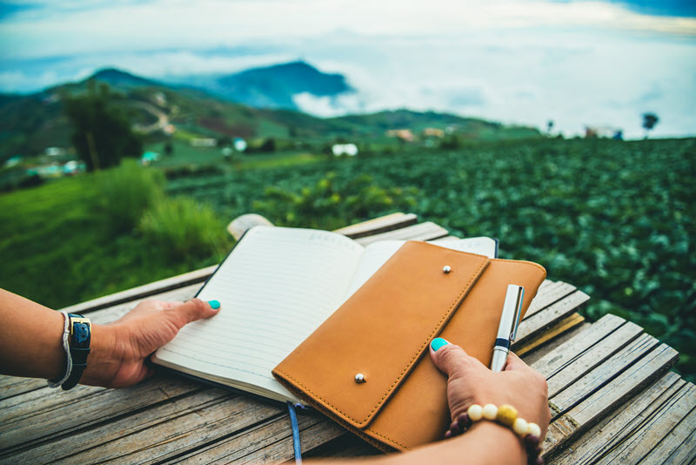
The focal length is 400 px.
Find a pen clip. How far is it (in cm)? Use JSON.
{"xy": [517, 313], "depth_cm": 28.8}
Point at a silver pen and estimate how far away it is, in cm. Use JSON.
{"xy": [507, 326], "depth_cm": 28.7}
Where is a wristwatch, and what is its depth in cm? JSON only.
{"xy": [78, 348], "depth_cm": 28.6}
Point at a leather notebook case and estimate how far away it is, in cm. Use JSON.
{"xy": [404, 343], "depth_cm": 29.2}
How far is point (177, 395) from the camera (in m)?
0.32
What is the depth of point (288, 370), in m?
0.29
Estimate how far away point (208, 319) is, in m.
0.36
